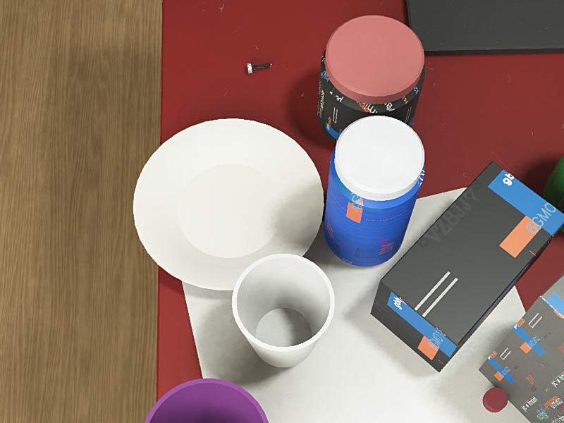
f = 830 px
(1) The point at (15, 120) and the box at (465, 265): which one is nearer to the camera?
Solution: Should be the box at (465, 265).
(2) In terms of depth, which comes first from the camera: the plate at (226, 201) or the point at (414, 319)?
Solution: The point at (414, 319), by the look of it.
(3) How much distance separates the camera from the cup at (283, 307)?
Solution: 656 mm or so.
(4) How far away from the viewer does the cap at (495, 400) sit?
Solution: The depth is 617 mm.
(5) Tell me how far into the scene the point at (534, 369) sits, measured from the camera.
Solution: 555 mm.
